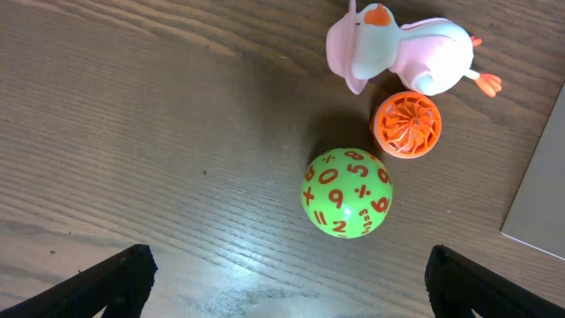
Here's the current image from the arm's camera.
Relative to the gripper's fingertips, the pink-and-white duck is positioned 8.1 centimeters to the right, 5.1 centimeters up and 14.5 centimeters forward.
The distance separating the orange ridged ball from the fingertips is 16.5 centimeters.
